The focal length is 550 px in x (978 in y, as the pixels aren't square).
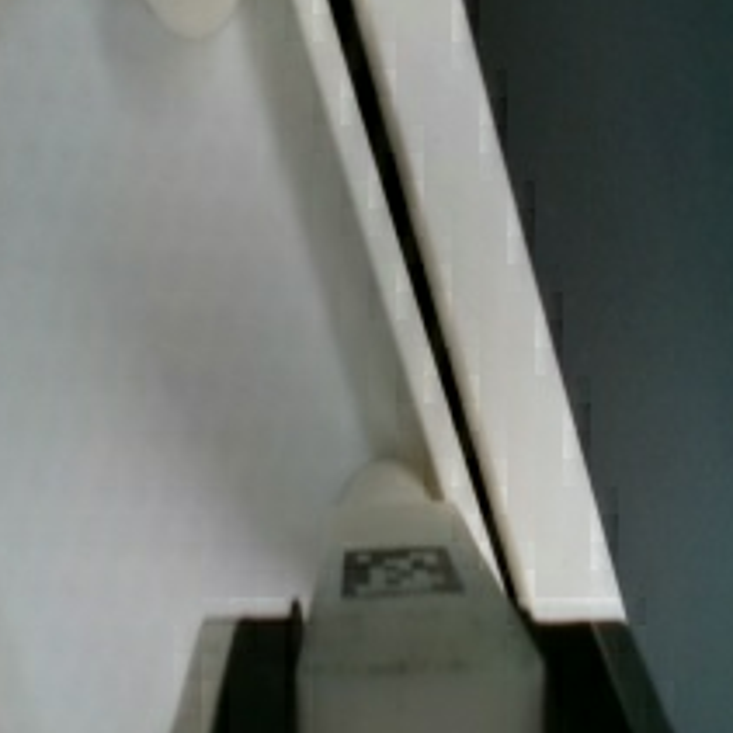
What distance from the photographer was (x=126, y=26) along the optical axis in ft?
0.513

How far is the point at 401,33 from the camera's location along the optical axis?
0.132 m

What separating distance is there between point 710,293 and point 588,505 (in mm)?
63

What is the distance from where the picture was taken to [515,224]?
0.132 m

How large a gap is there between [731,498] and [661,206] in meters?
0.054

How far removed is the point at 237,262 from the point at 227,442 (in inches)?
1.17

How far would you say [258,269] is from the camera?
0.159 metres

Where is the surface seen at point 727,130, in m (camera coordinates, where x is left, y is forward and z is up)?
(-0.106, 0.161, 0.039)

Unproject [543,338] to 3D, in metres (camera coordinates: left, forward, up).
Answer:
(-0.043, 0.133, 0.004)

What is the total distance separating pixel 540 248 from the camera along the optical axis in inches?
6.35

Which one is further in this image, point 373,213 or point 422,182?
point 373,213

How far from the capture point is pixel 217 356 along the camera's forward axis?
160 millimetres

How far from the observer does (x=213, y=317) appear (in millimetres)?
160

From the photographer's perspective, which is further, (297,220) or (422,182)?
(297,220)

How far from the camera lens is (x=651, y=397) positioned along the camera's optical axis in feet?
0.534

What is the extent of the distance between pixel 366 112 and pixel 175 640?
10.3 cm

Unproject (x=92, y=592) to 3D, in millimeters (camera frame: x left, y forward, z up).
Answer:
(81, 163, -37)

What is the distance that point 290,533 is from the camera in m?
0.162

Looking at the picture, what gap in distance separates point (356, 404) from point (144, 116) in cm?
7.6

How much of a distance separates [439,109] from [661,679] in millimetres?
118
